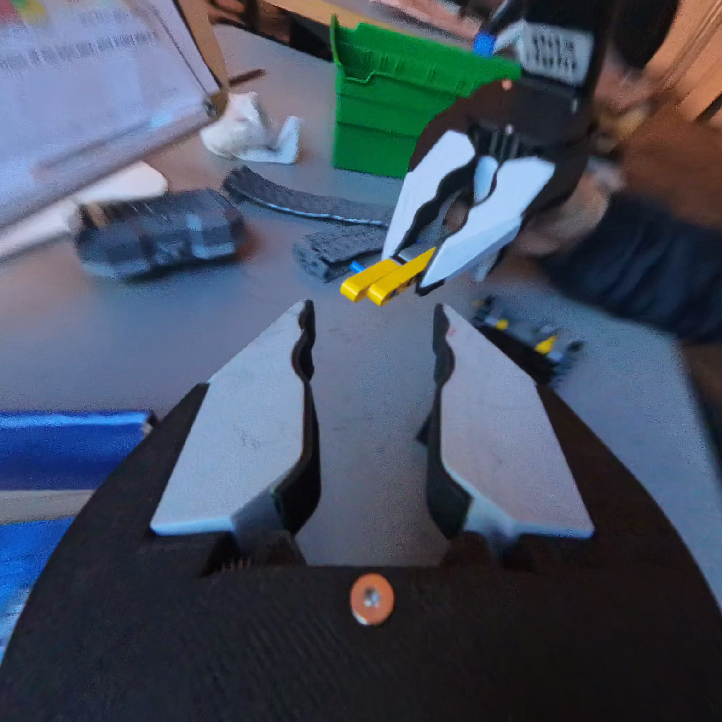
130 mm: is the instruction board at (53, 42) farther than that from the camera? Reply YES or NO.
Answer: YES
230 mm: is the green bin at (388, 99) farther than that from the camera? Reply YES or NO.
Answer: YES
100 mm: is the grey tracked assembly at (158, 228) farther than that from the camera? Reply YES or NO.
Answer: YES
70 mm: is the yellow beams at (383, 278) farther than that from the camera? Reply YES or NO.
Answer: YES
